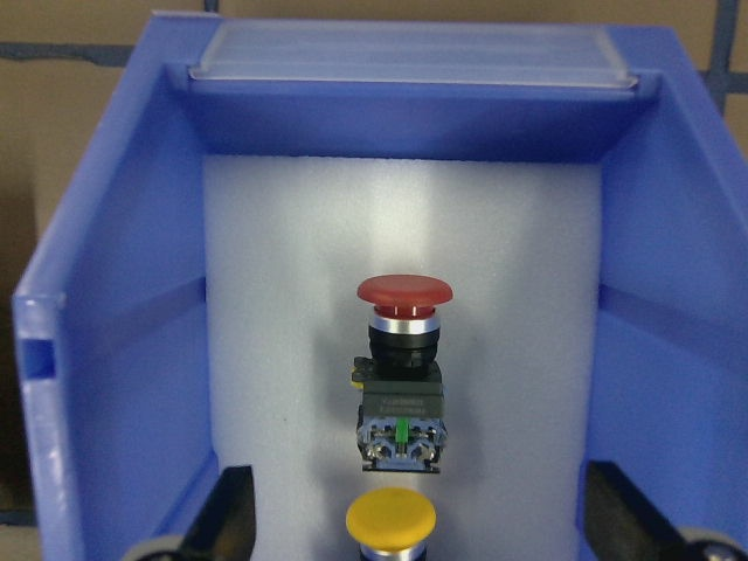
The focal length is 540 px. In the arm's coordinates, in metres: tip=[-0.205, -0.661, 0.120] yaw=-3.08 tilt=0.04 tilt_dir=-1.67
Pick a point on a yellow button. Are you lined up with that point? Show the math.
Yellow button: pixel (390, 519)
Where the gripper would land: (405, 414)
Offset right in the image ≈ -0.007 m
Offset up in the image ≈ -0.049 m
Image right, in the arm's axes = (cos(yaw), sin(yaw)) = (cos(-3.08), sin(-3.08)) = (-0.998, -0.062)
Image up, in the arm's axes = (-sin(yaw), cos(yaw)) = (0.062, -0.998)
Move = offset right * image right + offset up * image up = -0.007 * (-0.998, -0.062) + (-0.049) * (0.062, -0.998) = (0.004, 0.049) m
Goal = tip + move = (-0.205, -0.661) + (0.004, 0.049) = (-0.201, -0.612) m
Distance to move = sqrt(0.004^2 + 0.049^2) = 0.049 m
Lined up (within 0.02 m)? 0.049 >= 0.02, so no
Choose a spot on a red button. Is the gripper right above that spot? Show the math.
Red button: pixel (401, 297)
Where the gripper would land: (405, 414)
Offset right in the image ≈ -0.001 m
Offset up in the image ≈ 0.048 m
Image right, in the arm's axes = (cos(yaw), sin(yaw)) = (cos(-3.08), sin(-3.08)) = (-0.998, -0.062)
Image up, in the arm's axes = (-sin(yaw), cos(yaw)) = (0.062, -0.998)
Move = offset right * image right + offset up * image up = -0.001 * (-0.998, -0.062) + 0.048 * (0.062, -0.998) = (0.004, -0.048) m
Goal = tip + move = (-0.205, -0.661) + (0.004, -0.048) = (-0.201, -0.709) m
Distance to move = sqrt(0.004^2 + (-0.048)^2) = 0.048 m
Lined up (within 0.02 m)? 0.048 >= 0.02, so no
